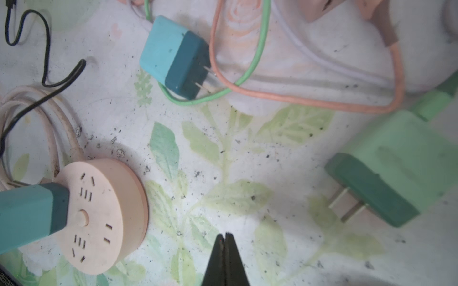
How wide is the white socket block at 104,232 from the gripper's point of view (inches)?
3.1
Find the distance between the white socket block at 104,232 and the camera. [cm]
14.2
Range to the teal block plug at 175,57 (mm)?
114
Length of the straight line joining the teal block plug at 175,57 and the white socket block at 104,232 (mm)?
152
